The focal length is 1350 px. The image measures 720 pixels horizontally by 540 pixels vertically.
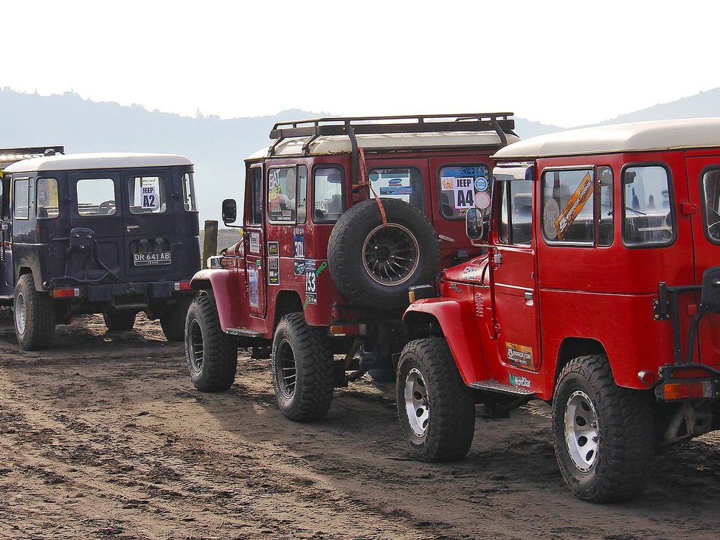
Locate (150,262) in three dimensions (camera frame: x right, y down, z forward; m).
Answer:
(-2.57, -0.08, 16.50)

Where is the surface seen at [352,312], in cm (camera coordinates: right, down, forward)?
(-6, 33, 1070)

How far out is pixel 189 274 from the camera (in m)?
16.7

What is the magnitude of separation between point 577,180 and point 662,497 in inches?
76.4

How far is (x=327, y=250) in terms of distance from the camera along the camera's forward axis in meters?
10.5

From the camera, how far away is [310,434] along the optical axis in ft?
34.9

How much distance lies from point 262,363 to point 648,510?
324 inches

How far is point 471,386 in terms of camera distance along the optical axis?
900cm

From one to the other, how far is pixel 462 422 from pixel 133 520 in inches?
96.4

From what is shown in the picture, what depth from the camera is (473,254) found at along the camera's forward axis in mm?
11141

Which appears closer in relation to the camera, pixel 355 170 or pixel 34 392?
pixel 355 170

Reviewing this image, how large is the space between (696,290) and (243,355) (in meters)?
9.38

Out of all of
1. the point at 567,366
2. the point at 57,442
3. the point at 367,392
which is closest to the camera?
the point at 567,366

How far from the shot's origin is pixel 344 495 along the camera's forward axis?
839 centimetres

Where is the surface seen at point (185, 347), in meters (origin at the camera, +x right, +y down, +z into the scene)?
(-1.89, 0.84, 14.61)

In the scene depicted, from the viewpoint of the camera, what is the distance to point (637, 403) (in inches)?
296

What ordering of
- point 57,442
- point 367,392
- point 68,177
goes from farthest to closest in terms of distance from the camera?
point 68,177 → point 367,392 → point 57,442

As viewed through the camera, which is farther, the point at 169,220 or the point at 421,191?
the point at 169,220

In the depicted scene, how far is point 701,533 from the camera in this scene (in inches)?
284

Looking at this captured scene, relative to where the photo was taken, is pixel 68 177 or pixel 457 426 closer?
pixel 457 426

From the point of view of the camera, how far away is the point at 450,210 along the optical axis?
436 inches

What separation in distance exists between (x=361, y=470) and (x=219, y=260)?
4.36m

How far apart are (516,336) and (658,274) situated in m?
1.46
